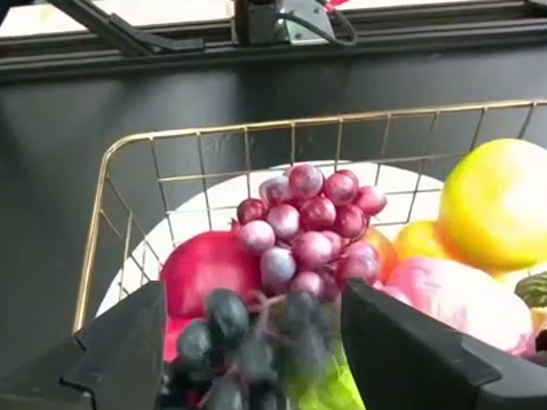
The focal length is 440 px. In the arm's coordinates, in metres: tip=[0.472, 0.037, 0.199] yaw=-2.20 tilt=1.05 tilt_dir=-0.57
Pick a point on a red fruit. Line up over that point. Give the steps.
Red fruit: at (211, 263)
Where the gripper would land: (268, 404)
Gap right in the picture ≈ -0.029 m
Gap up in the picture ≈ 0.096 m
Picture right, in the arm's axes = (cos(yaw), sin(yaw)) = (cos(-2.20), sin(-2.20)) = (-0.589, -0.808)
Picture up, in the arm's axes = (-sin(yaw), cos(yaw)) = (0.808, -0.589)
Move = gap right * picture right + gap up * picture up = -0.029 * (-0.589, -0.808) + 0.096 * (0.808, -0.589) = (0.095, -0.033) m
Goal = tip + move = (0.472, 0.037) + (0.095, -0.033) = (0.567, 0.004) m
Length of the move = sqrt(0.095^2 + (-0.033)^2) = 0.101 m
Lined up already (within 0.02 m)? 0.101 >= 0.02, so no
